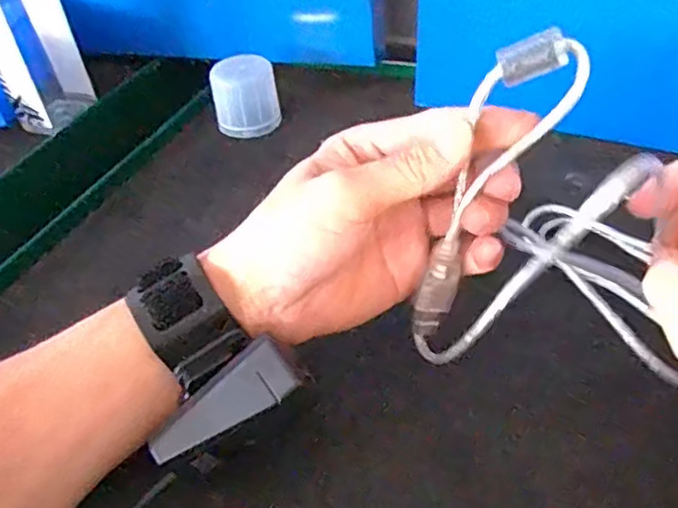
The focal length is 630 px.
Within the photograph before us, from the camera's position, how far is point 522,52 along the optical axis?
239 millimetres

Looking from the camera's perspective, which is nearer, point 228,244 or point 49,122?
point 228,244

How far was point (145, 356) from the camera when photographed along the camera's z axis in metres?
0.258

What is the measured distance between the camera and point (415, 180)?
0.255 meters

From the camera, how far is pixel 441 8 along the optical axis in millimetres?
488

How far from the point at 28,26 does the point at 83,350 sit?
1.386 ft

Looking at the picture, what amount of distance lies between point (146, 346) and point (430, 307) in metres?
0.129

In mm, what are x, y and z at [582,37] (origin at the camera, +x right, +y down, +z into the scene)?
(189, -166, 506)

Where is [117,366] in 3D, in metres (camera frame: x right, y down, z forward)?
(-0.091, 0.047, 0.253)

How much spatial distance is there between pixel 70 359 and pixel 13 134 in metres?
0.389

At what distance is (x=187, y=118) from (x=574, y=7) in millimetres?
313

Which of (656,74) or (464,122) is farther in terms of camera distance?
(656,74)

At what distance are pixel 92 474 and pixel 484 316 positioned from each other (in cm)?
18.1

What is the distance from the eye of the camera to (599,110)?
52.3cm

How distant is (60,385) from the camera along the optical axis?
0.246 metres

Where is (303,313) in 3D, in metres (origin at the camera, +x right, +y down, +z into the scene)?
(-0.016, 0.027, 0.277)

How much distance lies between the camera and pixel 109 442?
25.4 cm

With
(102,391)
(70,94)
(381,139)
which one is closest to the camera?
(102,391)

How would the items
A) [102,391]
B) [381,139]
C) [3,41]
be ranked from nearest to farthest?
[102,391] → [381,139] → [3,41]

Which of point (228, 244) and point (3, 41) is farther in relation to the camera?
point (3, 41)

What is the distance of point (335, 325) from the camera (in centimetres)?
28.9

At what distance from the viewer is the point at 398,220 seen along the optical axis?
11.49 inches

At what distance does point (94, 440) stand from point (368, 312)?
0.132 metres
